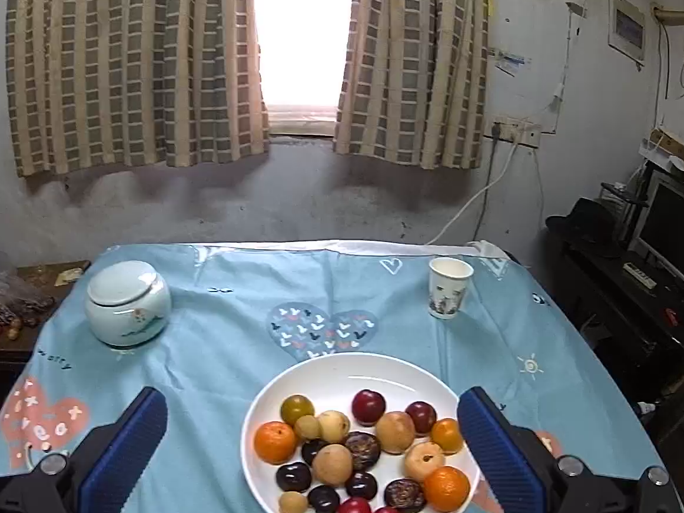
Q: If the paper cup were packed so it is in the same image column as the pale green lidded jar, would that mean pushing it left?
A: Yes.
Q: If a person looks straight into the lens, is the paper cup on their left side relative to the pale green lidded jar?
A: Yes.
